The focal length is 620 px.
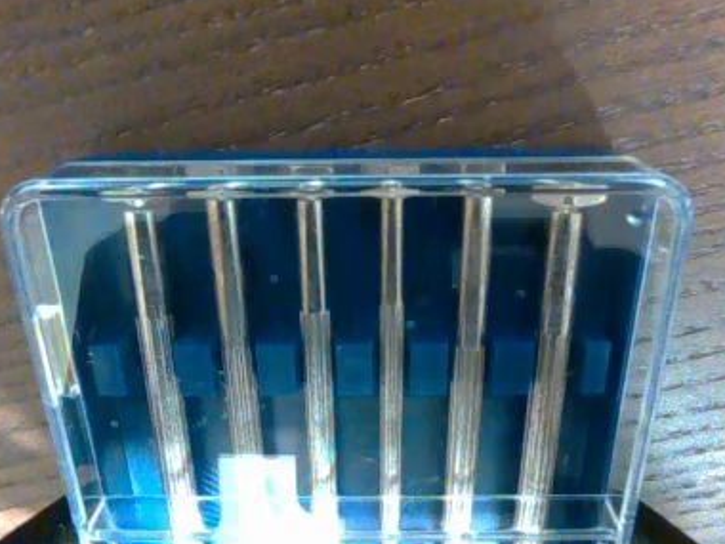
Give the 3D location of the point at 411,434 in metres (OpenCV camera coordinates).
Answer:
(0.006, 0.019, 0.073)

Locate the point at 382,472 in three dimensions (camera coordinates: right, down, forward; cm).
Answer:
(0.2, 2.4, 7.4)

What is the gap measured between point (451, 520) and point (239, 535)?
2.7 centimetres

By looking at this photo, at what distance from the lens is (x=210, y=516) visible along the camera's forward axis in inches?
3.03

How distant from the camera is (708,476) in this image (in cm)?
9.4

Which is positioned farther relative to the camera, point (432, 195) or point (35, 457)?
point (35, 457)

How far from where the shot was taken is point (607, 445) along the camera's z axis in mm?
71

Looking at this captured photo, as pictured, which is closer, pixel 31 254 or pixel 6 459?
pixel 31 254

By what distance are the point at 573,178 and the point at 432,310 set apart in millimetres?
20

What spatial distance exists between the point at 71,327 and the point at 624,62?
71 mm

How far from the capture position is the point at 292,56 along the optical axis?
0.244 feet

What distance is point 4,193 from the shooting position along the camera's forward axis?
8.0cm

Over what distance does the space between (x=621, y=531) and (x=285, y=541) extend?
0.042m

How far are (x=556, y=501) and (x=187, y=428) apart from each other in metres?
0.045

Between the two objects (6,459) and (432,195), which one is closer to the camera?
(432,195)

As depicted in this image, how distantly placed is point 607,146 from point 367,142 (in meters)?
0.030

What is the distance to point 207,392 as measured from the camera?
72mm

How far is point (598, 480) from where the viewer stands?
0.238 ft

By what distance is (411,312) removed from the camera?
0.069m

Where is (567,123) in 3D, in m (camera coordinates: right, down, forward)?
(0.025, -0.018, 0.076)

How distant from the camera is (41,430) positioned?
9.2 cm
